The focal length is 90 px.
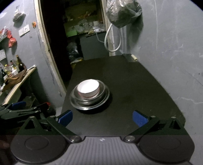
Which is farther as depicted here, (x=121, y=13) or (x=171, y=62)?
(x=121, y=13)

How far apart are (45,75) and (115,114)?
111.1cm

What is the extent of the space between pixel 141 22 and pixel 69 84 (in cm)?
57.9

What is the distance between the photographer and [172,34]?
0.25m

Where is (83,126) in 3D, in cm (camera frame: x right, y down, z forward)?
(-7.0, 13.4, 30.5)

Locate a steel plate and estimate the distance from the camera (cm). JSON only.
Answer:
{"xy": [74, 101], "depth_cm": 36.6}

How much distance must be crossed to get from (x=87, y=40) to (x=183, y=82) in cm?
128.9

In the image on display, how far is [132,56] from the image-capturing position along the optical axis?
70.0 cm

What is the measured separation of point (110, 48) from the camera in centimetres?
100.4

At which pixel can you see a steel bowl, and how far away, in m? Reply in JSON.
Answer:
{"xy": [101, 91], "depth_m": 0.358}

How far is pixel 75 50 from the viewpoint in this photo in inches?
71.79

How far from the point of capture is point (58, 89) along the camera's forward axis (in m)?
1.22

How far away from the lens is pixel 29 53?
32.74 inches

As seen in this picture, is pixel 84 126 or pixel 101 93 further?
pixel 101 93

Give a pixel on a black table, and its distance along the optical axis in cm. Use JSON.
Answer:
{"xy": [126, 78], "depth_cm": 49.6}

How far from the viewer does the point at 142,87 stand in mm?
427

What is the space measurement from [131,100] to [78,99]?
212 mm

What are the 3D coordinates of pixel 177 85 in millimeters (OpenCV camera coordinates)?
(306, -11, 300)

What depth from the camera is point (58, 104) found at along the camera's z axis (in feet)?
4.55

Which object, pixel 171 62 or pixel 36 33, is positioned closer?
pixel 171 62
